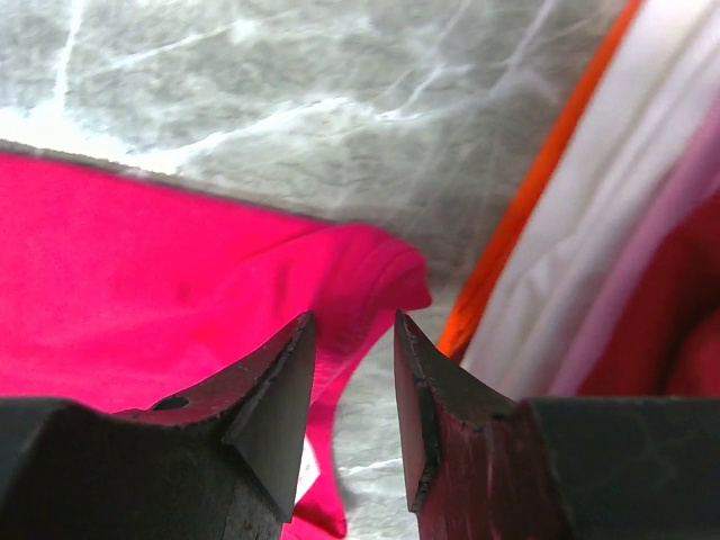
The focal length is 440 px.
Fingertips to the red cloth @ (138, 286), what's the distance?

Around 3.2 inches.

